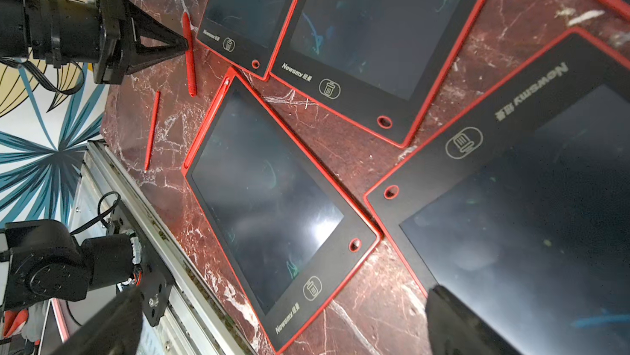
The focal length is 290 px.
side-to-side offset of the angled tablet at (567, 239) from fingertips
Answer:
138 mm right
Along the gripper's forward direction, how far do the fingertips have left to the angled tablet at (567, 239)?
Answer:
43 mm
